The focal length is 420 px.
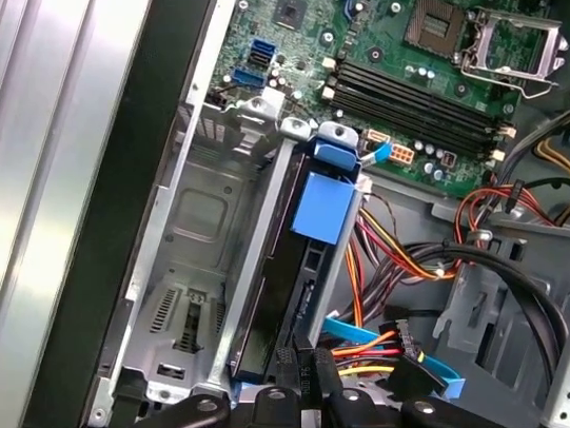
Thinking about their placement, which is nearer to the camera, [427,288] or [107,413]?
[107,413]

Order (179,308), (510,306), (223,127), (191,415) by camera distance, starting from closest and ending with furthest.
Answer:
(191,415) → (223,127) → (179,308) → (510,306)

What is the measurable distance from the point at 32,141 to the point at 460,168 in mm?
332

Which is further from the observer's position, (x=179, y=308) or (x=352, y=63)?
(x=352, y=63)

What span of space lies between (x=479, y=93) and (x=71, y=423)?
346mm

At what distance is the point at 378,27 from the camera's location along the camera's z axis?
1.045ft

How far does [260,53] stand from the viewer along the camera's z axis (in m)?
0.30

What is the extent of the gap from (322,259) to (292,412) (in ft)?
0.29

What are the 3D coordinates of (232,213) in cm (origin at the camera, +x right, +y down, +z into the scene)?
(-4.1, -0.1, 32.5)

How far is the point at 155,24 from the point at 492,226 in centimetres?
28.2

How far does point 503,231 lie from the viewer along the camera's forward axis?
314mm

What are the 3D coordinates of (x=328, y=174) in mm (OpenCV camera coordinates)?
(18, -17, 178)

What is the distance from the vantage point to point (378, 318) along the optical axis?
0.35 m

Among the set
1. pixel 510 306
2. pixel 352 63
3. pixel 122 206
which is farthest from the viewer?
pixel 510 306

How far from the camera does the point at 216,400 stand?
0.11 m

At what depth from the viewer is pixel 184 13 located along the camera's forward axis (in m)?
0.15

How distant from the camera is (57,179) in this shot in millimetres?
307

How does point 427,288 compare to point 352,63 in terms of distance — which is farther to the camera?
point 427,288

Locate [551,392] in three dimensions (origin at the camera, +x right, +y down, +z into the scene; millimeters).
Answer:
(127, 85, 200)

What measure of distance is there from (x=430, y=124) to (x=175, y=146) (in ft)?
0.77

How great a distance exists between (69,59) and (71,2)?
42 millimetres

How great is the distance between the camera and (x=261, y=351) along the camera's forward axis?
18.1 centimetres

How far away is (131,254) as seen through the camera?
0.493ft
